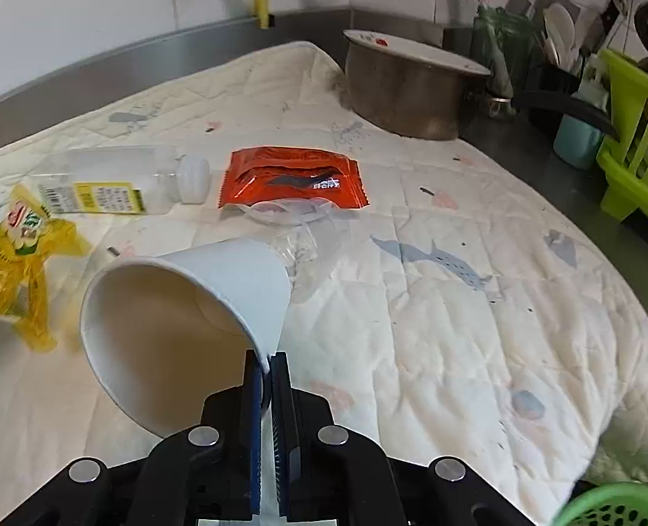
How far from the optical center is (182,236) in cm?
27.6

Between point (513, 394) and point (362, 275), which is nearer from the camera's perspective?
point (513, 394)

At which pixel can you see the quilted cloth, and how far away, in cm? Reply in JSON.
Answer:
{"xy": [476, 328], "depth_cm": 23.2}

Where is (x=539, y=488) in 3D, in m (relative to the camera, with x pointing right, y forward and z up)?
(0.125, 0.158, -0.120)

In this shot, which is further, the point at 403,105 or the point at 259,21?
the point at 259,21

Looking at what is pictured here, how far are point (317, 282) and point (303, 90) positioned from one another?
0.344 m

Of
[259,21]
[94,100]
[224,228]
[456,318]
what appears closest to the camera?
[456,318]

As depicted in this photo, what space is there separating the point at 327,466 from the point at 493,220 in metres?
0.293

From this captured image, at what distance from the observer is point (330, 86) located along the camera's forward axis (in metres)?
0.508

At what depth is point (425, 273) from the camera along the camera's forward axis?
0.863 feet

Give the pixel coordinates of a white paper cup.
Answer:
[186,317]

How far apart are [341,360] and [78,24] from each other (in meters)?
0.409

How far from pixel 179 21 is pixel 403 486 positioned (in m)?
0.486

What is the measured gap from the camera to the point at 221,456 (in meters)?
0.073

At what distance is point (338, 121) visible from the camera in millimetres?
430

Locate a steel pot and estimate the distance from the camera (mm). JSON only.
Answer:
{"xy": [409, 89], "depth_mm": 376}

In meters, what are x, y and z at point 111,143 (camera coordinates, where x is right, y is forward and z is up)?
(-0.228, 0.356, 0.134)

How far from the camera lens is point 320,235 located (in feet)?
0.935

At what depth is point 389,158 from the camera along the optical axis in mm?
374

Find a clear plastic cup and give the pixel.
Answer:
[304, 242]

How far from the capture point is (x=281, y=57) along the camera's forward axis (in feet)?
1.534
